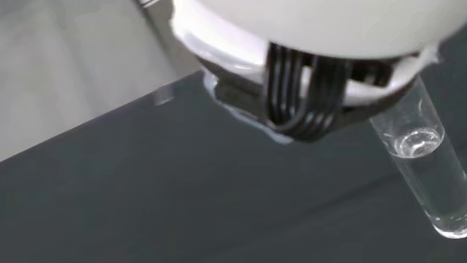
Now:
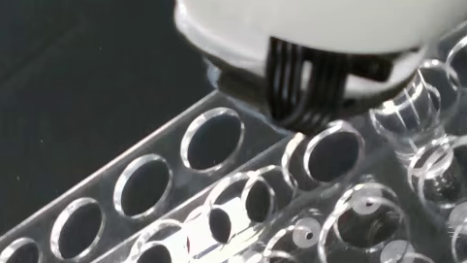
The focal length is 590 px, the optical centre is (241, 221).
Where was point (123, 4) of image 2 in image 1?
out of view
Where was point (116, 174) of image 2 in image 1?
out of view
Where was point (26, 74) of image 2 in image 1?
out of view
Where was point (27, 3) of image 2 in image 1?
[117, 256]
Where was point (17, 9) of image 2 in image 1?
[109, 258]
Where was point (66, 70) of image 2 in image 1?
out of view
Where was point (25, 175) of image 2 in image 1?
out of view
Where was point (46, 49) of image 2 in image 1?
out of view
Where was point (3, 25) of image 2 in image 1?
out of view
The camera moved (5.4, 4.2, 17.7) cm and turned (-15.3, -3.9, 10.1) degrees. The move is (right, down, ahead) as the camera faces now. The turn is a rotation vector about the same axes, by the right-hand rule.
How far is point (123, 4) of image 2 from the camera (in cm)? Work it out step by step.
Match in image 1: out of view, so can't triangulate
Depth by eye ~ 33.6 cm
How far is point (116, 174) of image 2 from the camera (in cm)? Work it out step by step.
Match in image 1: out of view, so can't triangulate
Depth by eye ~ 17.0 cm
